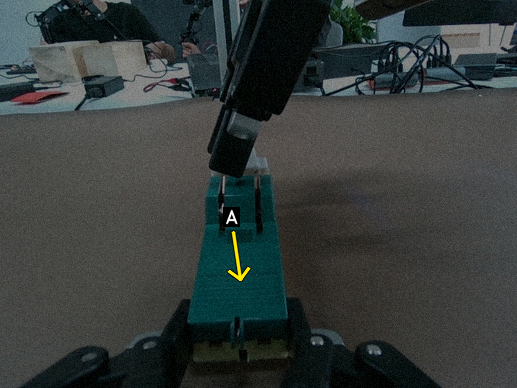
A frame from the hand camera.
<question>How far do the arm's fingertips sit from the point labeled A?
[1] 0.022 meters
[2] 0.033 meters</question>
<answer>2</answer>
